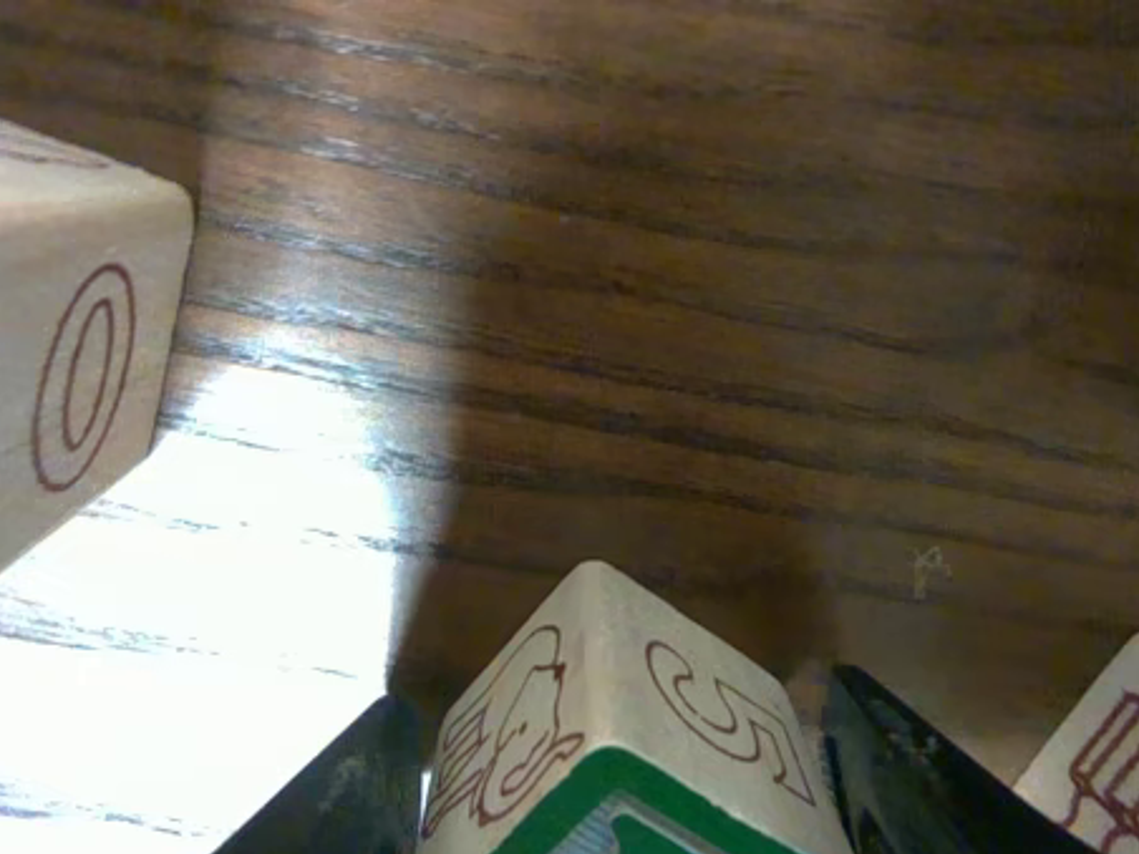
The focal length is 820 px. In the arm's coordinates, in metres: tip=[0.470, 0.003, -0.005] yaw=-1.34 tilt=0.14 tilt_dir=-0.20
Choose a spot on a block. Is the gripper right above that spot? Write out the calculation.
Block: pixel (631, 792)
Going straight down, the gripper lands at: (589, 733)
Offset right in the picture ≈ 0.002 m
Offset up in the picture ≈ 0.014 m (measured parallel to the ground, though from here the point appears below the landing spot)
Picture right, in the arm's axes = (cos(yaw), sin(yaw)) = (cos(-1.34), sin(-1.34)) = (0.229, -0.973)
Picture up, in the arm's axes = (-sin(yaw), cos(yaw)) = (0.973, 0.229)
Move = offset right × picture right + offset up × picture up = 0.002 × (0.229, -0.973) + 0.014 × (0.973, 0.229) = (0.014, 0.001) m
Target = tip + move = (0.470, 0.003) + (0.014, 0.001) = (0.484, 0.004) m
Distance to move = √(0.014² + 0.001²) = 0.014 m
Lined up (within 0.02 m)? 0.014 < 0.02, so yes
